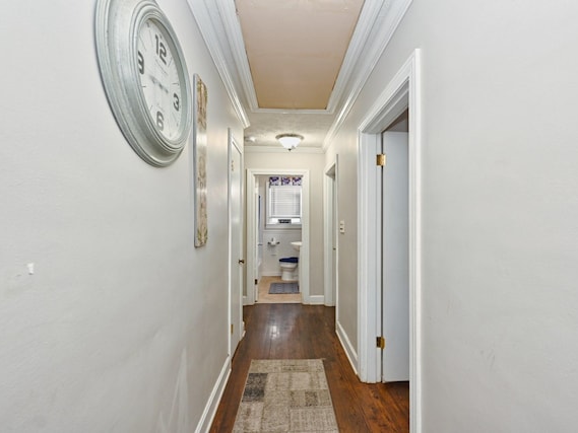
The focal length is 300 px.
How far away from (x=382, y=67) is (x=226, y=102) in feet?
4.03

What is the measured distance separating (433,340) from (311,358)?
184 centimetres

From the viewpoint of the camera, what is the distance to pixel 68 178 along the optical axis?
690 millimetres

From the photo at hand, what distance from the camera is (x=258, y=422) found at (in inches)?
76.9

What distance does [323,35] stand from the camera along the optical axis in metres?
1.95

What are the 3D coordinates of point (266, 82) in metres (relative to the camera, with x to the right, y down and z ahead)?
(-0.19, -1.18, 2.66)

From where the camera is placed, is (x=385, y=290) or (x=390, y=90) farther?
(x=385, y=290)

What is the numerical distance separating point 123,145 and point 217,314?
156cm

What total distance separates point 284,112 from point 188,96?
2.04m

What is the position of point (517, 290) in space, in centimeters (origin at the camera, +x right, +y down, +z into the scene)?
(61, 20, 78)

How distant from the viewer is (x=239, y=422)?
1.95 meters

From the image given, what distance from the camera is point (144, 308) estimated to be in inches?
42.0

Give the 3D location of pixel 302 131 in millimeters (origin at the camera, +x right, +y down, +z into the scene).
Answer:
(178, -1119, 3941)

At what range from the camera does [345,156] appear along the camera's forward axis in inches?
120

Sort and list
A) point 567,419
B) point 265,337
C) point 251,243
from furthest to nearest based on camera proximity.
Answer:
point 251,243, point 265,337, point 567,419

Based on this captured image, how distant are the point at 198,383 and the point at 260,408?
2.12 ft

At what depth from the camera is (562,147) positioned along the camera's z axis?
0.65 m

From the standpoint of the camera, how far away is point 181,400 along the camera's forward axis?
1431 mm

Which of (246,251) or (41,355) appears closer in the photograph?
(41,355)

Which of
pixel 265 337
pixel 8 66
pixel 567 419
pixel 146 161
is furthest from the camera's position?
pixel 265 337

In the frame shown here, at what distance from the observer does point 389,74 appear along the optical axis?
1720 mm

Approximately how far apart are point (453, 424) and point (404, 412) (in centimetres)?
109

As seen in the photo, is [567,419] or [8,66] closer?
[8,66]
